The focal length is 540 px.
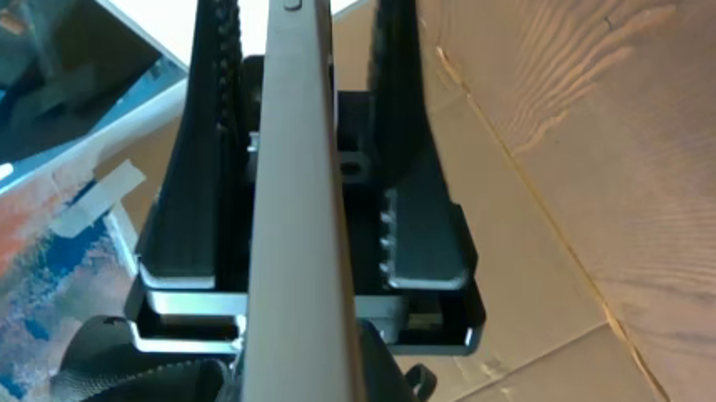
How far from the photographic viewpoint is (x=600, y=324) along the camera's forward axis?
0.80 m

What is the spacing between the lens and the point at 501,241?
82.0cm

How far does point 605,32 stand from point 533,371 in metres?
0.54

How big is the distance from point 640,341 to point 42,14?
0.83m

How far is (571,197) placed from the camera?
0.67m

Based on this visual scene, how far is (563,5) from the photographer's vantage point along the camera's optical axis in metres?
0.43

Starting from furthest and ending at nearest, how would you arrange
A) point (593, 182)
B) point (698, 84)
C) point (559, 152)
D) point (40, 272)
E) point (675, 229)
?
point (40, 272) > point (559, 152) > point (593, 182) > point (675, 229) > point (698, 84)

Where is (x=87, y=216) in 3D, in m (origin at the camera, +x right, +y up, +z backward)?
(-0.421, -0.024, -0.801)

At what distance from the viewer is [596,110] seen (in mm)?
483

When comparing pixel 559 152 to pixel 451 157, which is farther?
pixel 451 157

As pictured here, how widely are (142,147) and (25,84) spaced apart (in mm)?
193

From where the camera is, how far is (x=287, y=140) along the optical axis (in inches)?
3.57

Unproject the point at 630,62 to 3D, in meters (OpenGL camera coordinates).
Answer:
(0.186, 0.096, -0.391)

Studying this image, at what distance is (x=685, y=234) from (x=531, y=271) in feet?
1.19

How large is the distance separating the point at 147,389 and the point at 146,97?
28.06 inches

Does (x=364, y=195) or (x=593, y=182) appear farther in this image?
(x=593, y=182)

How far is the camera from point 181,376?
0.687 ft

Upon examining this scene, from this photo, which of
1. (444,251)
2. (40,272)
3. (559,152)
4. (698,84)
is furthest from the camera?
(40,272)

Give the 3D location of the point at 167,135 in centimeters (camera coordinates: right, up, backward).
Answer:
(-29.7, 10.1, -81.2)

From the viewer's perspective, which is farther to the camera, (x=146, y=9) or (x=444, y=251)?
(x=146, y=9)

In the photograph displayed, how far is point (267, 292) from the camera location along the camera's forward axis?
7.1 cm

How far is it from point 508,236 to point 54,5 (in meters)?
0.67

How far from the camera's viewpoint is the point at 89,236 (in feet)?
2.61
